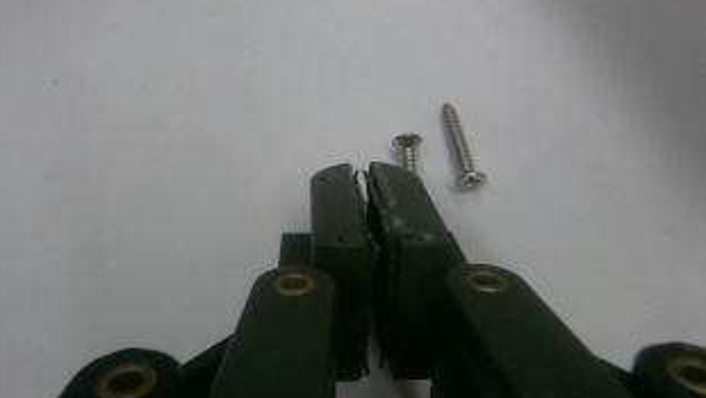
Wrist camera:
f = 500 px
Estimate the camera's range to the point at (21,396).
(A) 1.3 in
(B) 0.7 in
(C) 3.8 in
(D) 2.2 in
(C) 3.8 in
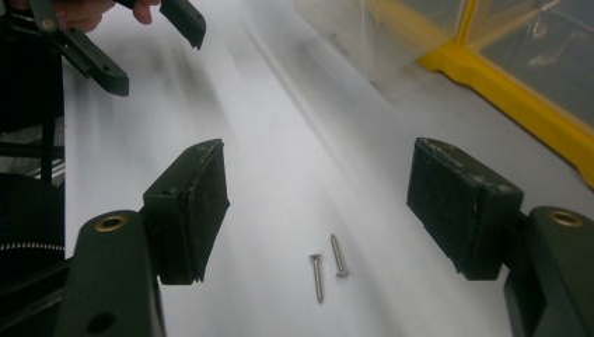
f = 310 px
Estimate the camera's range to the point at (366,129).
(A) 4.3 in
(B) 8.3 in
(B) 8.3 in
